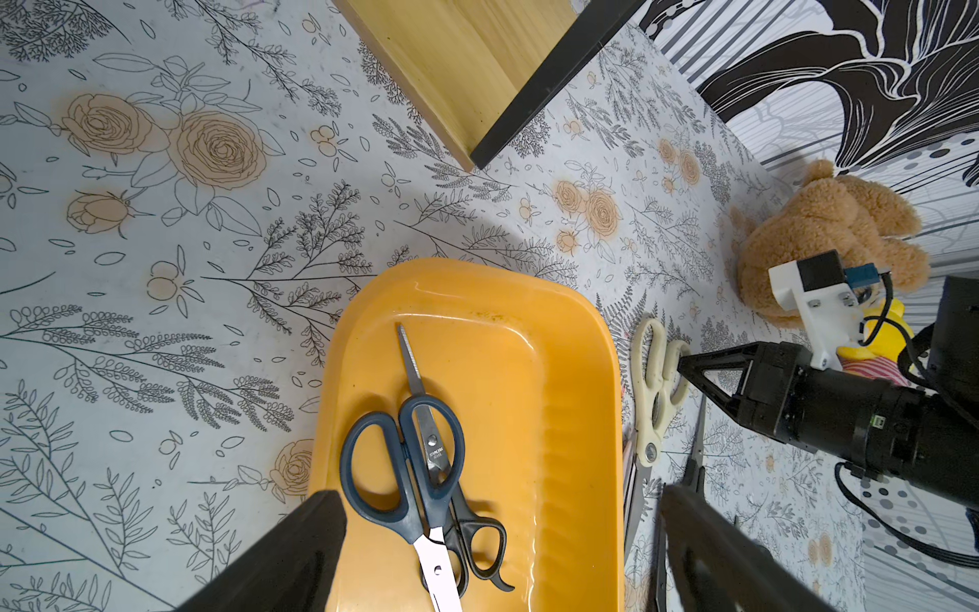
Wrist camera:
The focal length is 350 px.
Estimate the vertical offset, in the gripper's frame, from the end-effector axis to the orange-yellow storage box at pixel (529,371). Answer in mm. Down 64 mm
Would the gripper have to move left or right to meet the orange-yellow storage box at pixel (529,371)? Right
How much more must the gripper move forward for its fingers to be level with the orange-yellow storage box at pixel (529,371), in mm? 143 mm
